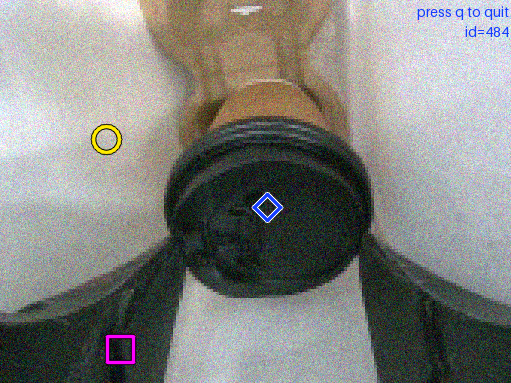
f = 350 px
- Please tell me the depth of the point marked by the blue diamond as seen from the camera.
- Roughly 134 millimeters from the viewpoint.
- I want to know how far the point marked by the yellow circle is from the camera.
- Close to 235 millimeters.
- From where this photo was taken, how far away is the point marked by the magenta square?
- Close to 86 millimeters.
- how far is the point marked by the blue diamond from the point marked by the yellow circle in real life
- Just about 150 millimeters.
